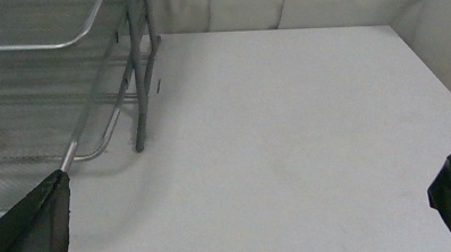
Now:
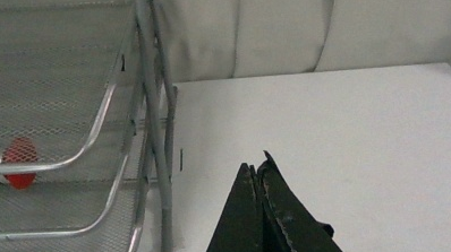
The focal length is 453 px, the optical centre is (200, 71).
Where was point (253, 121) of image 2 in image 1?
[219, 62]
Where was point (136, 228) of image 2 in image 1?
[116, 108]
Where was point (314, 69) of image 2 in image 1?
[276, 27]
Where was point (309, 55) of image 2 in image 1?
[271, 14]
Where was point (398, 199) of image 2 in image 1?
[324, 115]
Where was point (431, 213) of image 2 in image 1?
[347, 124]
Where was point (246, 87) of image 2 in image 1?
[218, 39]
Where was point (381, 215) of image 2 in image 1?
[309, 124]
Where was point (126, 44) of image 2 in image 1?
out of view
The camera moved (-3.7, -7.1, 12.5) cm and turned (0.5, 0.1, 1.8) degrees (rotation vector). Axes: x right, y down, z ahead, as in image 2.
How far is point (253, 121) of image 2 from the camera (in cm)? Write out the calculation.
Same point in image 1: (219, 62)
Lens distortion: small
Without the rotation = (219, 62) rotated by (-0.5, -0.1, -1.8) degrees = (218, 65)
Disparity in y = 65 − 121 = -56 px
Pixels from centre = 65 − 71 = -6 px
Depth = (focal length × move down − pixels from centre × move ahead) / disparity = (453 × (-7.1) − (-6) × 12.5) / (-56) = (-3216.3 − (-75)) / (-56) = -3141.3 / (-56) = 56.1 cm
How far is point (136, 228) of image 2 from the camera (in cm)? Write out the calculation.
Same point in image 1: (116, 108)
Lens distortion: small
Without the rotation = (116, 108) rotated by (-0.5, -0.1, -1.8) degrees = (116, 115)
Disparity in y = 115 − 228 = -113 px
Pixels from centre = 115 − 71 = 44 px
Depth = (focal length × move down − pixels from centre × move ahead) / disparity = (453 × (-7.1) − 44 × 12.5) / (-113) = (-3216.3 − 550) / (-113) = -3766.3 / (-113) = 33.3 cm
